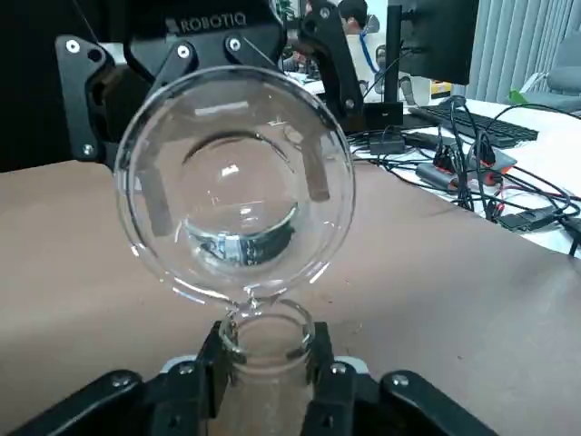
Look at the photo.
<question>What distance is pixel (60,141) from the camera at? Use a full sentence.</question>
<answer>Pixel (60,141) sits 104.5 cm from the camera.</answer>
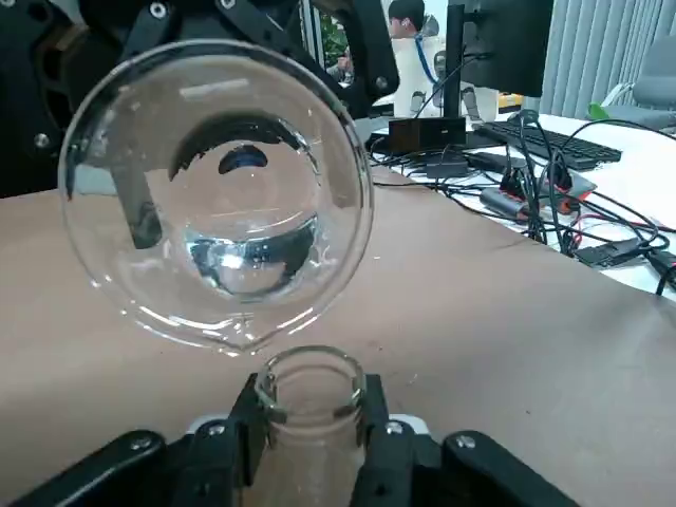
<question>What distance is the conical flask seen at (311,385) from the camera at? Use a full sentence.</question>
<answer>The conical flask seen at (311,385) sits 15.5 cm from the camera.</answer>
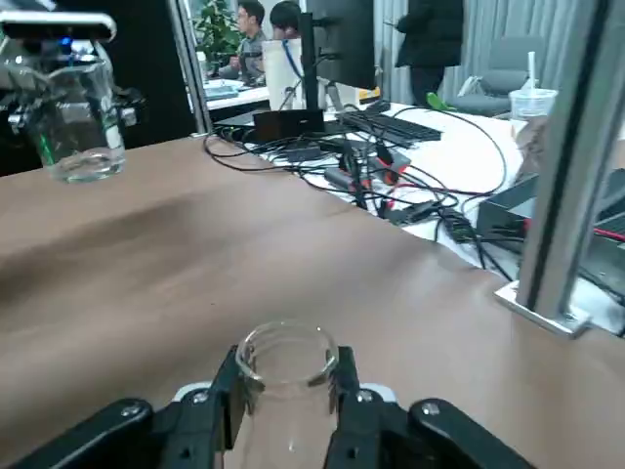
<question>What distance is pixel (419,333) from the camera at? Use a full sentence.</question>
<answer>Pixel (419,333) sits 37.8 cm from the camera.</answer>
